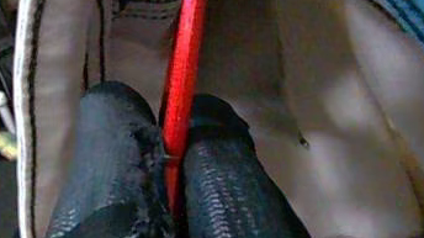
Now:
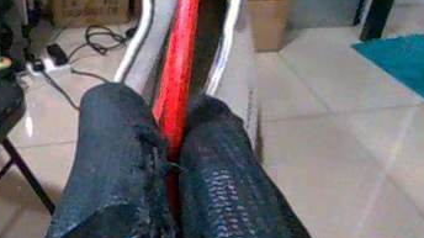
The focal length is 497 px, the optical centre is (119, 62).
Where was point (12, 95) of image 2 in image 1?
hidden
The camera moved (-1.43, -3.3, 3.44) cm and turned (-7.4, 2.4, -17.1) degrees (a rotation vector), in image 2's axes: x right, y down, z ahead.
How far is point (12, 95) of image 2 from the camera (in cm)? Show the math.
In image 1: hidden, so can't triangulate
Depth by eye ≈ 94.1 cm
